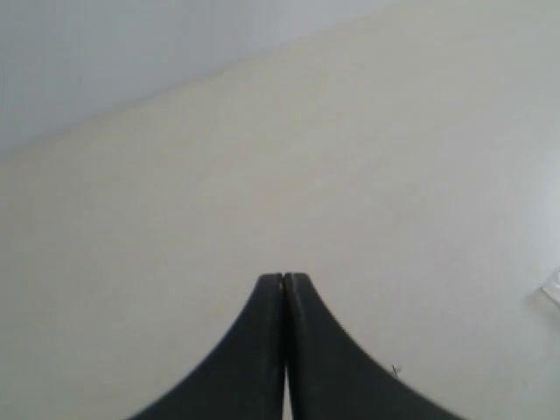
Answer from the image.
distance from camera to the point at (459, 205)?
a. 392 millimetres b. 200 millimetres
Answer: a
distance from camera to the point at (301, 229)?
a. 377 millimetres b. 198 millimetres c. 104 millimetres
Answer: a
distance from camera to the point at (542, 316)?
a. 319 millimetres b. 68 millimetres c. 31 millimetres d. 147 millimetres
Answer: a
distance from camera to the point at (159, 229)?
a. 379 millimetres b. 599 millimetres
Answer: a
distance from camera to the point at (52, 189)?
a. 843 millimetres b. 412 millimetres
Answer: b
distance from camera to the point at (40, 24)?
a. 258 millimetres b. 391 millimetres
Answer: b
